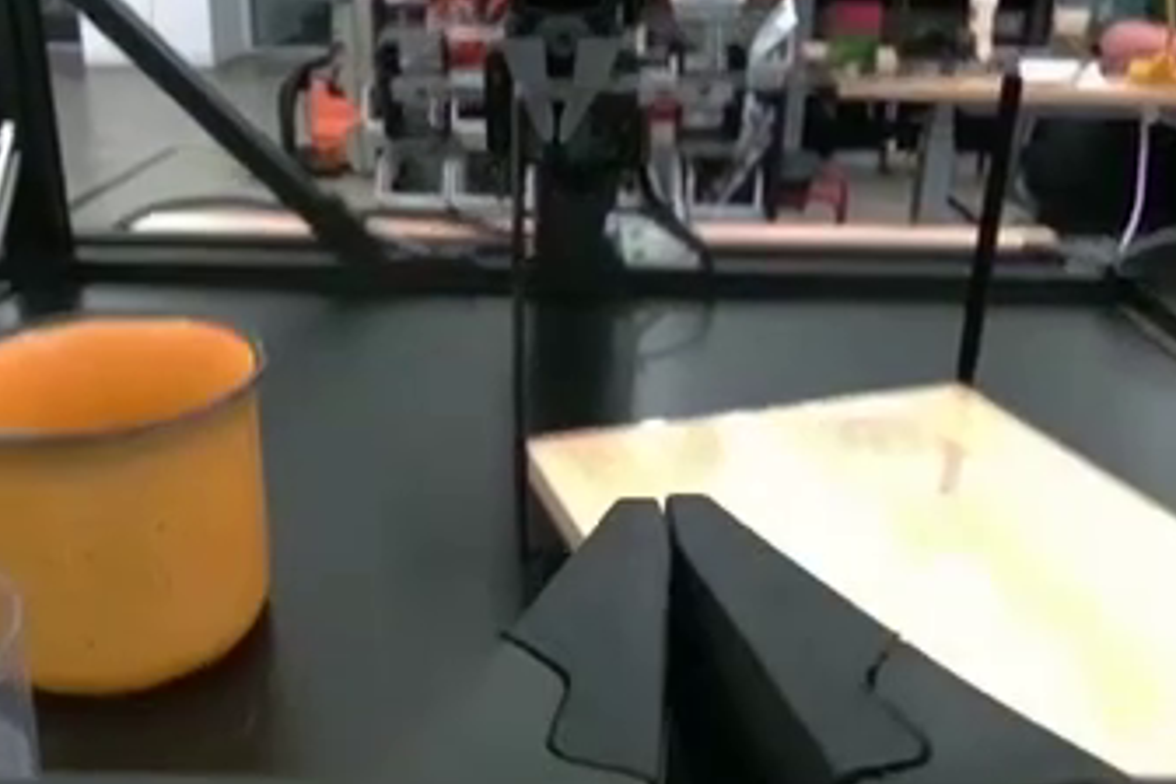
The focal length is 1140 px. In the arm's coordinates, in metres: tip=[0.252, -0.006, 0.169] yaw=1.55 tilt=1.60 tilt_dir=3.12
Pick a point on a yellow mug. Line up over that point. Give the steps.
Yellow mug: pixel (148, 512)
Spot straight below the gripper: below the picture
Offset right in the picture: about -0.127 m
Offset up in the picture: about 0.202 m
Picture right, in the arm's axes = (cos(yaw), sin(yaw)) = (cos(1.55), sin(1.55)) = (0.021, 1.000)
Picture up, in the arm's axes = (-sin(yaw), cos(yaw)) = (-1.000, 0.021)
Move = offset right * picture right + offset up * picture up = -0.127 * (0.021, 1.000) + 0.202 * (-1.000, 0.021) = (-0.205, -0.123) m
New position = tip + move = (0.252, -0.006) + (-0.205, -0.123) = (0.047, -0.129) m
Length of the move = sqrt((-0.205)^2 + (-0.123)^2) = 0.239 m
Already lined up (within 0.02 m)? 0.239 >= 0.02, so no
